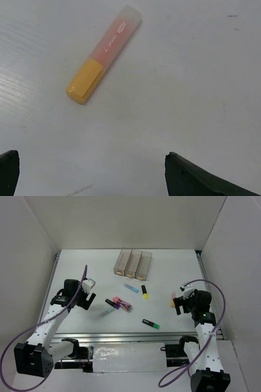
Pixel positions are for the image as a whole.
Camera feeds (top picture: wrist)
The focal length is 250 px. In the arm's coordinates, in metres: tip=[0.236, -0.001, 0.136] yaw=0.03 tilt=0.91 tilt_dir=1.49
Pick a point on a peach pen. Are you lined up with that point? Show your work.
Peach pen: pixel (104, 54)
Going straight down, the gripper lands at: (79, 146)
Error right in the image ≈ 0.024 m
Error up in the image ≈ 0.097 m
Image right, in the arm's axes = (cos(yaw), sin(yaw)) = (cos(0.03), sin(0.03)) = (1.000, 0.030)
Image up, in the arm's axes = (-sin(yaw), cos(yaw)) = (-0.030, 1.000)
Move = error right × image right + error up × image up = 0.024 × (1.000, 0.030) + 0.097 × (-0.030, 1.000) = (0.021, 0.098) m
New position = tip + move = (0.236, -0.001) + (0.021, 0.098) = (0.257, 0.097) m
Distance to move = √(0.021² + 0.098²) = 0.100 m
Lined up (within 0.02 m)? 0.100 ≥ 0.02, so no
